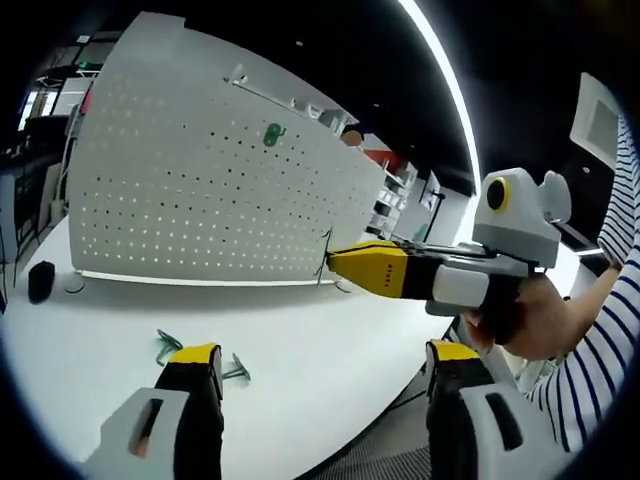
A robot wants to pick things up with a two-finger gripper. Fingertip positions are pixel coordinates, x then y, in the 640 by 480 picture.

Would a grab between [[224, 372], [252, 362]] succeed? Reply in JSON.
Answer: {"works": true}

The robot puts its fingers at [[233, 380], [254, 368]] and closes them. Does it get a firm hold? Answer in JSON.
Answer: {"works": true}

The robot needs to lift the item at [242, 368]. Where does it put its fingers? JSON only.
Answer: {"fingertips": [[223, 371], [251, 360]]}

